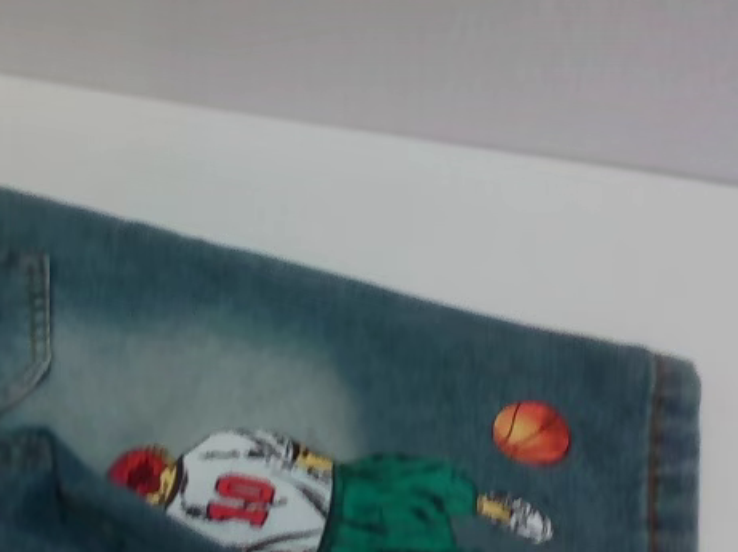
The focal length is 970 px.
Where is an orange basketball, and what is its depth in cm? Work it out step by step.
Location: (529, 429)
Endpoints: (493, 432), (569, 432)
Span in pixels = 569 - 493 = 76 px
Real span ≈ 2.6 cm
Depth = focal length * real span / span in pixels = 970 * 2.6 / 76 = 33.2 cm
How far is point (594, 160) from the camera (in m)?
0.435
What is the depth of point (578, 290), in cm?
39.5
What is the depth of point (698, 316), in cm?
38.4
